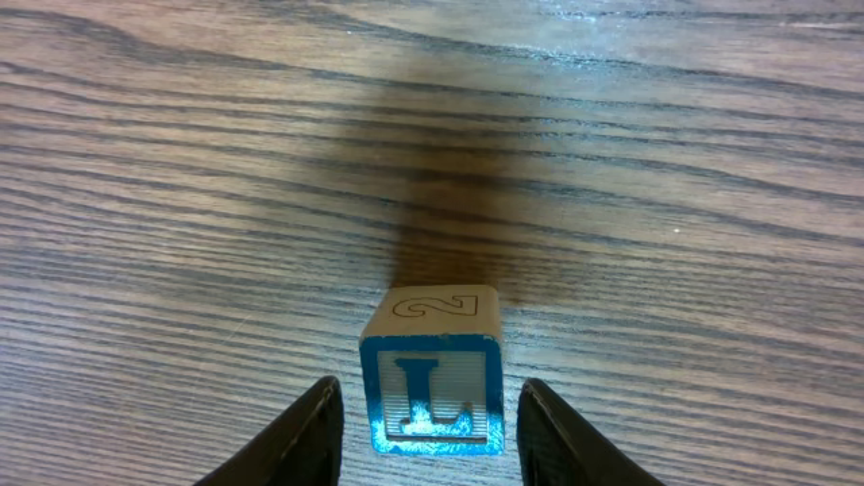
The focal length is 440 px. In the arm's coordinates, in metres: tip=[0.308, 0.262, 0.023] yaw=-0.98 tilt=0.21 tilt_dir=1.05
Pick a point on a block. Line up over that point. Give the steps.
Block: at (429, 339)
Going straight down, the gripper lands at: (427, 401)
Offset right in the image ≈ 0.001 m
Offset up in the image ≈ 0.015 m
Image right, in the arm's axes = (cos(yaw), sin(yaw)) = (cos(-0.98), sin(-0.98)) = (0.557, -0.830)
Image up, in the arm's axes = (-sin(yaw), cos(yaw)) = (0.830, 0.557)
Move = offset right · image right + offset up · image up = 0.001 · (0.557, -0.830) + 0.015 · (0.830, 0.557) = (0.013, 0.008) m
Goal = tip + move = (0.308, 0.262) + (0.013, 0.008) = (0.321, 0.270) m
Distance to move = √(0.013² + 0.008²) = 0.015 m
Lined up already (within 0.02 m)? 0.015 < 0.02, so yes
